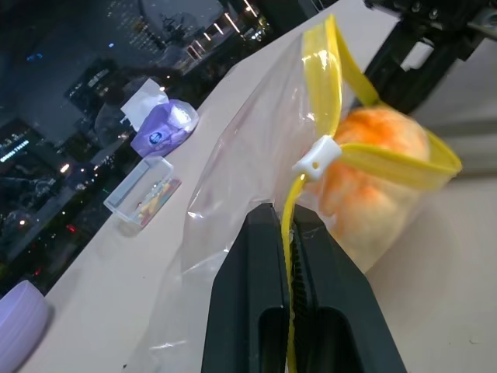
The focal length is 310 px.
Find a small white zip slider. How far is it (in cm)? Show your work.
Pixel: (324, 151)
Opposite edges: (304, 173), (334, 141)
Apparent span = sqrt((334 - 304)^2 + (173 - 141)^2) = 44 px
Real span ≈ 1.2 cm
Depth = focal length * real span / apparent span = 310 * 1.2 / 44 = 8.5 cm
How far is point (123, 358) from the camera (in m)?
0.23
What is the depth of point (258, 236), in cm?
7.2
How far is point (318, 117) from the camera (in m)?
0.10
